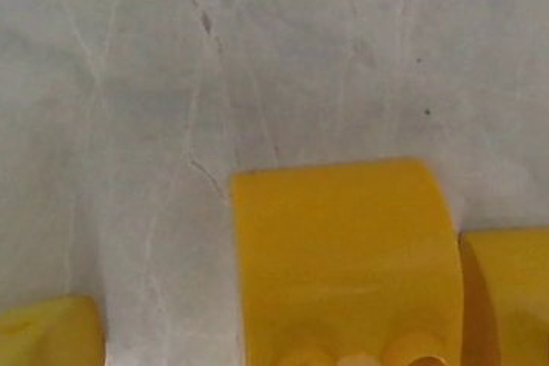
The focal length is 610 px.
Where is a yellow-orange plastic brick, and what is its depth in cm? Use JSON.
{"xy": [350, 277], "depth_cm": 8.4}
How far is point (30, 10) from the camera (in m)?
0.083
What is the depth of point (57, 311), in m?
0.082
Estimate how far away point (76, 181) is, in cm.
9.0
